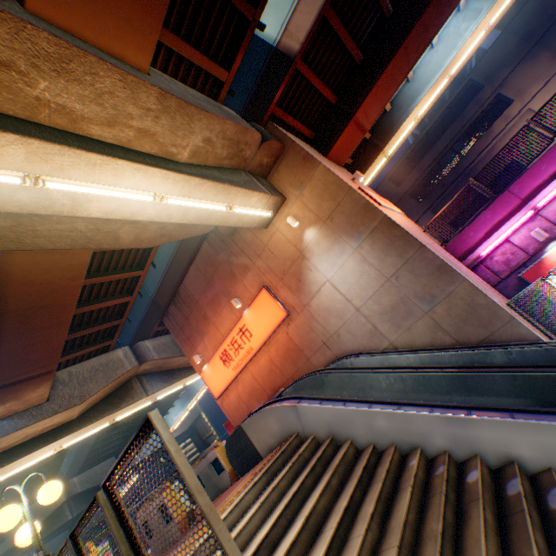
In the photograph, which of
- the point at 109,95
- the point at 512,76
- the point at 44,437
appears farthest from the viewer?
the point at 512,76

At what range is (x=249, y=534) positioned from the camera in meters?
4.17

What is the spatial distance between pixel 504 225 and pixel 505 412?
28.9ft

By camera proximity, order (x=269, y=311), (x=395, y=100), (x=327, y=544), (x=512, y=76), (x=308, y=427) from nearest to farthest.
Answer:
1. (x=327, y=544)
2. (x=308, y=427)
3. (x=269, y=311)
4. (x=395, y=100)
5. (x=512, y=76)

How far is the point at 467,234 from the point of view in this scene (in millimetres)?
11328

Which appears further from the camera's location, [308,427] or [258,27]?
[258,27]

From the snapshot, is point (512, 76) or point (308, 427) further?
point (512, 76)

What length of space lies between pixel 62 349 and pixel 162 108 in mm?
9972

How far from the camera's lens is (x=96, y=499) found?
8.11 feet

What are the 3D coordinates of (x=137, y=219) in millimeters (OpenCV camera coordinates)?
(-3529, -1475, 6992)

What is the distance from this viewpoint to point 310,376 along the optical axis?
836 centimetres

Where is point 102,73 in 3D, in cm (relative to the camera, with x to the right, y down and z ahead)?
(-316, -369, 501)

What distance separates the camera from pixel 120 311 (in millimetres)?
14500

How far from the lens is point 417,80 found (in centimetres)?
1568

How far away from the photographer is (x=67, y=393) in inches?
516

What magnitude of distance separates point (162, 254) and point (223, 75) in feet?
32.7

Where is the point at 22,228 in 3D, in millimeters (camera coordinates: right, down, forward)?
(-5500, -1055, 5977)

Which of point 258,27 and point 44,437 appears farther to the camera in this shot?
point 44,437

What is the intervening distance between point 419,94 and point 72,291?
19.4 meters

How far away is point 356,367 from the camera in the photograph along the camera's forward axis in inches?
309

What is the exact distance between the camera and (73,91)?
4922mm

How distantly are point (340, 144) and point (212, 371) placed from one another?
13.0 meters

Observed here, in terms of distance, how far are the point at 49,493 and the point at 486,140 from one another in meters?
36.3
